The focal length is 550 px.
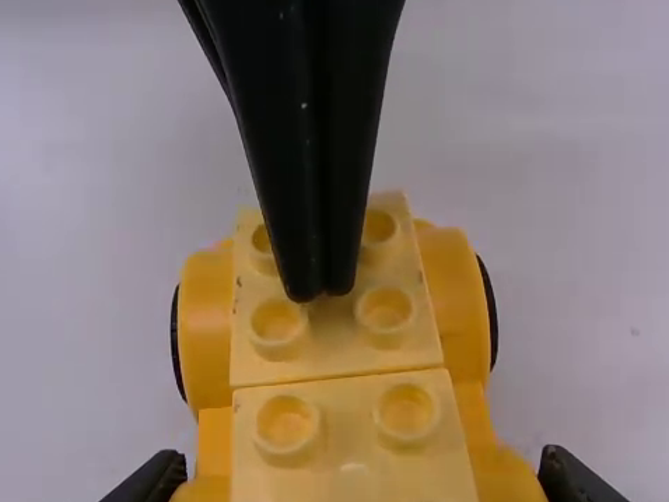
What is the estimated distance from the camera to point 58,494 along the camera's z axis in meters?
0.11

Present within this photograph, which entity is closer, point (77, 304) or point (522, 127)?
point (77, 304)

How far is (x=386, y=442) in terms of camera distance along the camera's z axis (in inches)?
2.72

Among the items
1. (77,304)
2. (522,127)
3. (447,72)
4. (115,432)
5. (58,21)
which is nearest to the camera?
(115,432)

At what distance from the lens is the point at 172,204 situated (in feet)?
0.52

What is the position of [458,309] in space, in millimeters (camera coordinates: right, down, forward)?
(21, 10, 92)

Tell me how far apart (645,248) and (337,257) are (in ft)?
0.33

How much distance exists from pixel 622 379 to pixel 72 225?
145mm

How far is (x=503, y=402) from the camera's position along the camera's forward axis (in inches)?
4.51

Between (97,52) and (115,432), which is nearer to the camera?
(115,432)

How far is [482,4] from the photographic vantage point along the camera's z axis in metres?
0.22

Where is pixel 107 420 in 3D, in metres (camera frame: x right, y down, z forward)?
(-0.049, 0.036, 0.118)

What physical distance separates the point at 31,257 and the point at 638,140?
0.18 m

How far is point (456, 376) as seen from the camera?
91 millimetres

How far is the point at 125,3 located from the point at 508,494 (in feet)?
0.77

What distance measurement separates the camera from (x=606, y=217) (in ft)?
0.48

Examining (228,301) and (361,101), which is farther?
(228,301)

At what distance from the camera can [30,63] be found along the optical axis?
8.14 inches

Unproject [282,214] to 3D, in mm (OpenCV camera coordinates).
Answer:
(-7, -5, 74)

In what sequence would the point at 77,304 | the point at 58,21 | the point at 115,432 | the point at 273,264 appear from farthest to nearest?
the point at 58,21, the point at 77,304, the point at 115,432, the point at 273,264

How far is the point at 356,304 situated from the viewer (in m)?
0.08

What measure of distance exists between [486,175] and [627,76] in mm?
73

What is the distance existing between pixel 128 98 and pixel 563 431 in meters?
0.17
